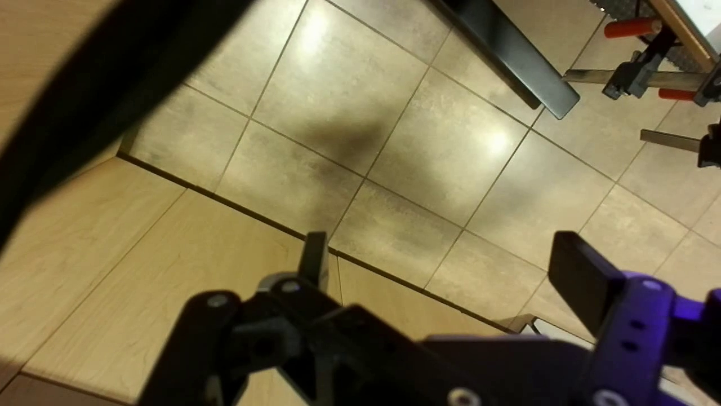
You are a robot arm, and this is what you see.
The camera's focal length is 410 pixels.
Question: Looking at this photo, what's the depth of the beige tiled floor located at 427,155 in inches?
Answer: 46.8

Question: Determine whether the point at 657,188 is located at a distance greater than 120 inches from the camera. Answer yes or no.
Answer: no

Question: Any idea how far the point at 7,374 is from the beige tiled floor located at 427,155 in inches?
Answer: 39.0

